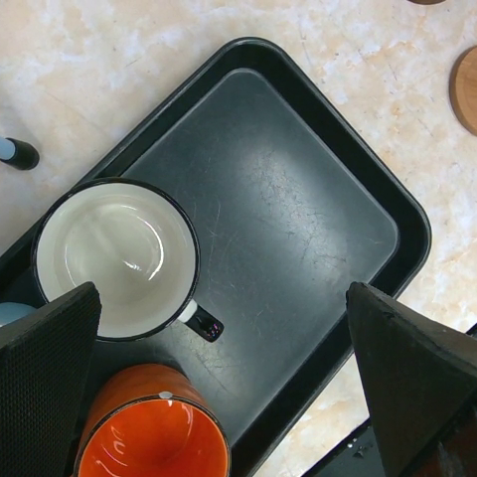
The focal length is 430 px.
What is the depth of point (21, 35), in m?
0.310
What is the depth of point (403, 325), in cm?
10.3
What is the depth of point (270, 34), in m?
0.356
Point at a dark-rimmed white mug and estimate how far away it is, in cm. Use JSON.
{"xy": [116, 255], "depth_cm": 24.2}
